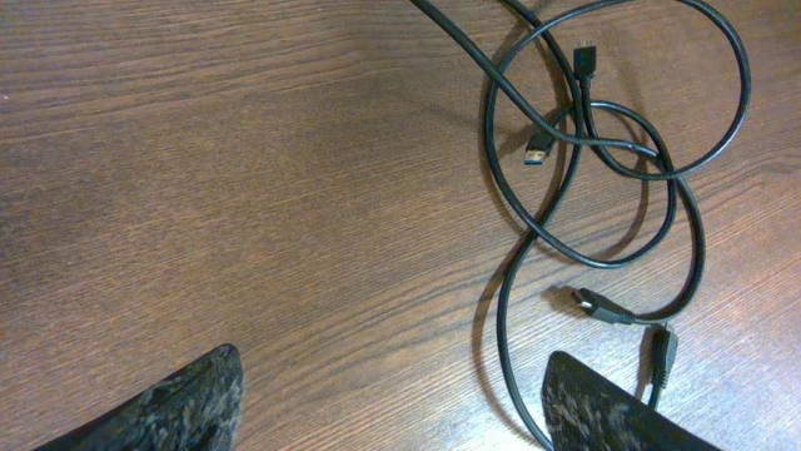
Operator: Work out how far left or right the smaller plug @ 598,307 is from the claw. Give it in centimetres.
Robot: 13.1 centimetres to the right
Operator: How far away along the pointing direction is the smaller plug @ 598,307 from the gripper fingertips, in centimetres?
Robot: roughly 14.6 centimetres
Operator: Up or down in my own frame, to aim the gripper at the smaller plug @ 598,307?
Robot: down
